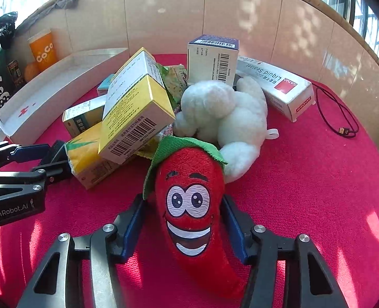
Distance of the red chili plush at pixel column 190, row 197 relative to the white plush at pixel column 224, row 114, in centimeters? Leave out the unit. 7.9
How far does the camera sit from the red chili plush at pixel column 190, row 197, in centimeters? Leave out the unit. 8.3
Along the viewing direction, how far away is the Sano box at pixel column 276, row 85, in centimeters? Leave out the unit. 14.7
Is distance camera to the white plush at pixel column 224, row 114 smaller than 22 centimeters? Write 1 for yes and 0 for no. 1
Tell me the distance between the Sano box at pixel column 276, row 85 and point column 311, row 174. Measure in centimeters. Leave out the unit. 10.7
